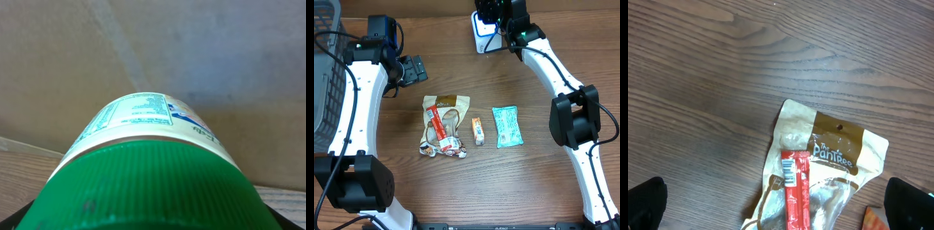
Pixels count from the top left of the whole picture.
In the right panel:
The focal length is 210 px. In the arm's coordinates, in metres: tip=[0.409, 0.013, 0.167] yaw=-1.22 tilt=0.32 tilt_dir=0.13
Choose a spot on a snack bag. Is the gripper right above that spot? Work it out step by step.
Snack bag: pixel (823, 167)
Going straight down, the gripper lands at: (762, 123)
Gap right in the picture ≈ 0.073 m
Gap up in the picture ≈ -0.048 m
Picture right, in the arm's axes = (cos(yaw), sin(yaw)) = (cos(-1.22), sin(-1.22)) = (0.344, -0.939)
Picture up, in the arm's axes = (-sin(yaw), cos(yaw)) = (0.939, 0.344)
Move = gap right × picture right + gap up × picture up = 0.073 × (0.344, -0.939) + (-0.048) × (0.939, 0.344) = (-0.020, -0.085) m
Target = tip + move = (0.409, 0.013) + (-0.020, -0.085) = (0.389, -0.072) m
Distance to move = √((-0.020)² + (-0.085)²) = 0.087 m
Lined up (within 0.02 m)? 0.087 ≥ 0.02, so no
